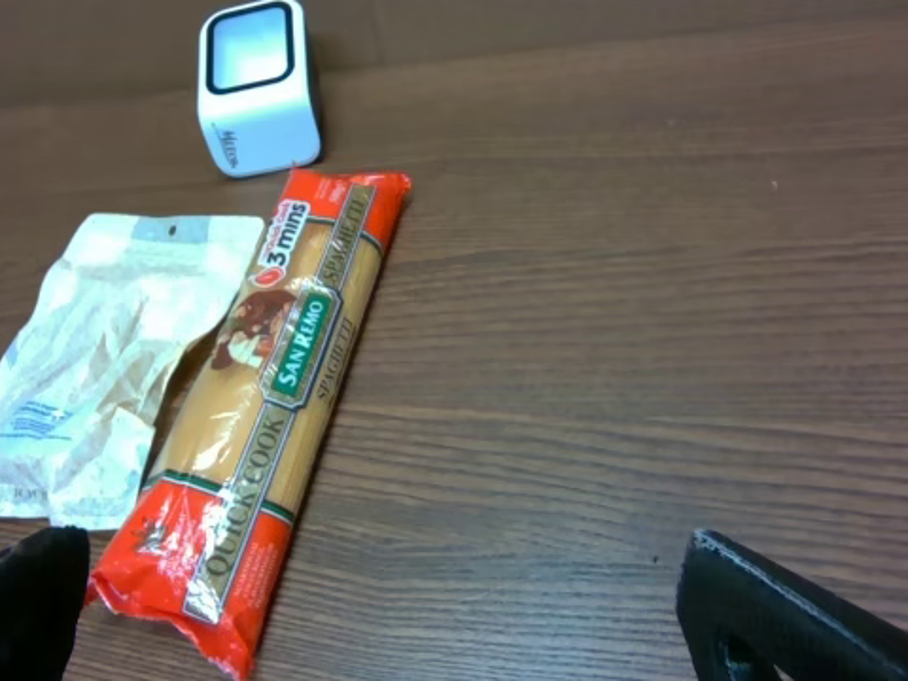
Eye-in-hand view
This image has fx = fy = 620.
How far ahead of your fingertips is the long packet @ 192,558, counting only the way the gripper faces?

128 millimetres

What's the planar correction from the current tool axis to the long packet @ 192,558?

Left by 82 millimetres, down by 125 millimetres

